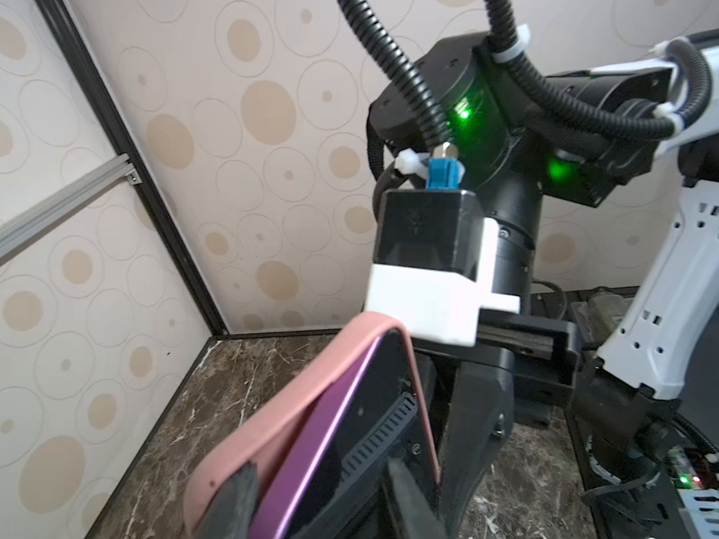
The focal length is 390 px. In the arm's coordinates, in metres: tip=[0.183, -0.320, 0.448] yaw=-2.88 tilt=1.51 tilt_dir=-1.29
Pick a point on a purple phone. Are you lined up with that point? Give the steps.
Purple phone: pixel (362, 426)
Going straight down, the gripper lands at: (313, 483)
Gap right in the picture ≈ 0.014 m
Gap up in the picture ≈ 0.010 m
Picture right, in the arm's axes = (cos(yaw), sin(yaw)) = (cos(-2.88), sin(-2.88)) = (-0.966, -0.259)
Picture up, in the arm's axes = (-sin(yaw), cos(yaw)) = (0.259, -0.966)
Move = gap right × picture right + gap up × picture up = 0.014 × (-0.966, -0.259) + 0.010 × (0.259, -0.966) = (-0.011, -0.013) m
New position = tip + move = (0.183, -0.320) + (-0.011, -0.013) = (0.172, -0.333) m
Length of the move = √((-0.011)² + (-0.013)²) = 0.017 m
Lined up (within 0.02 m)? 0.017 < 0.02, so yes
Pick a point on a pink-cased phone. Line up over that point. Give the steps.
Pink-cased phone: pixel (259, 442)
Going straight down, the gripper lands at: (313, 483)
Gap right in the picture ≈ -0.007 m
Gap up in the picture ≈ 0.000 m
Picture right, in the arm's axes = (cos(yaw), sin(yaw)) = (cos(-2.88), sin(-2.88)) = (-0.966, -0.259)
Picture up, in the arm's axes = (-sin(yaw), cos(yaw)) = (0.259, -0.966)
Move = gap right × picture right + gap up × picture up = -0.007 × (-0.966, -0.259) + 0.000 × (0.259, -0.966) = (0.007, 0.002) m
New position = tip + move = (0.183, -0.320) + (0.007, 0.002) = (0.190, -0.318) m
Length of the move = √(0.007² + 0.002²) = 0.007 m
Lined up before the move (within 0.02 m)? 0.007 < 0.02, so yes
